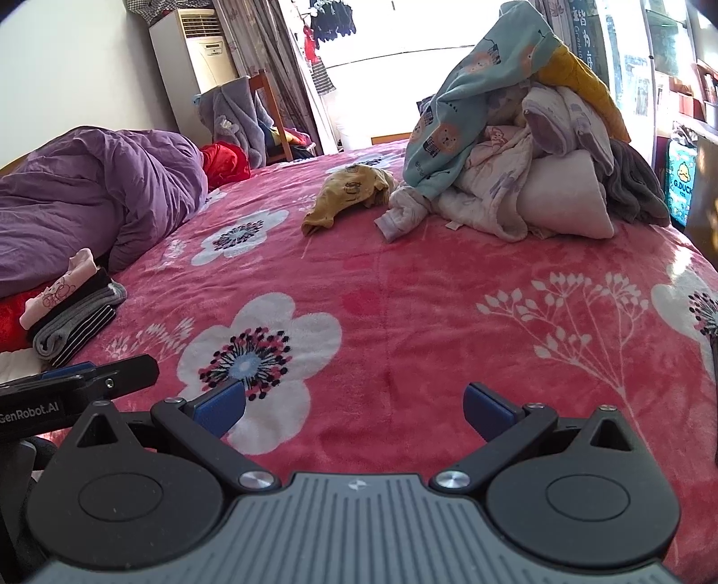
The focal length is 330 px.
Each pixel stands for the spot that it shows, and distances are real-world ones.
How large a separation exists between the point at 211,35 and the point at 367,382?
2.421 metres

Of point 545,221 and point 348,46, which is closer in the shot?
point 545,221

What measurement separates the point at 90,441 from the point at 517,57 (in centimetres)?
60.2

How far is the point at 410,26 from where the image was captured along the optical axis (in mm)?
2519

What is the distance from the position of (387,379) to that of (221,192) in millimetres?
1057

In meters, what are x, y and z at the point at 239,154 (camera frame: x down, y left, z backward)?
(-0.589, 0.459, -1.183)

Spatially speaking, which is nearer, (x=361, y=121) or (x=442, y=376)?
(x=442, y=376)

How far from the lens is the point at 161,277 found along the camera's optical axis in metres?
0.639

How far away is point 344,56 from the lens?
111.61 inches

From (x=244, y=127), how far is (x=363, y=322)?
144.2 centimetres

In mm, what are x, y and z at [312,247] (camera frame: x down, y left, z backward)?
(-93, 71, -551)

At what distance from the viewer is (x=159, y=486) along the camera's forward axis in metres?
0.048

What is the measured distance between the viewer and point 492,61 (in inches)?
16.15

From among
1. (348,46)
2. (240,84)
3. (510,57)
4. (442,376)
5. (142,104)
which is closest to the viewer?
(442,376)

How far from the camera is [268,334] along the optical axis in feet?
1.326

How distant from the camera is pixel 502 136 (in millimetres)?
444

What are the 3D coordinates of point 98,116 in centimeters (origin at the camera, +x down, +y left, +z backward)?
(-103.9, 142.7, -122.1)

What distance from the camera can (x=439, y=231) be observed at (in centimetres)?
49.8

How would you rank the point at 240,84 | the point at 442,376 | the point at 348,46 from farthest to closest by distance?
the point at 348,46 > the point at 240,84 > the point at 442,376

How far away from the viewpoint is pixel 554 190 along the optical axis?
1.212ft

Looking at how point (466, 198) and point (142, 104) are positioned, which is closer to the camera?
point (466, 198)

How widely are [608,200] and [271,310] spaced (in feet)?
1.894

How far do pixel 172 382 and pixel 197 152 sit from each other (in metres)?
1.001
